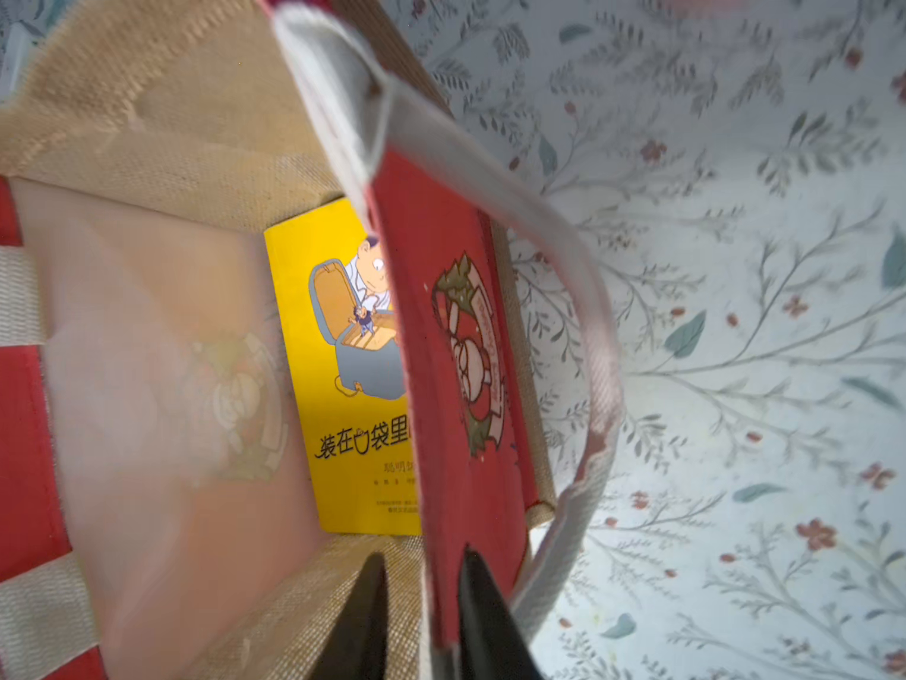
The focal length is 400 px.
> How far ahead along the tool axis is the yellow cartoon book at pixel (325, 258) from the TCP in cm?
19.6 centimeters.
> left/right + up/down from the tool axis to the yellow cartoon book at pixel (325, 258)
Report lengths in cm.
7.0 centimeters to the left and 2.1 centimeters up.
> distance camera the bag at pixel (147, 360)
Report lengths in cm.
21.6 centimeters.
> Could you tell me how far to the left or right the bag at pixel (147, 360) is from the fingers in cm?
15.4 centimeters to the left.
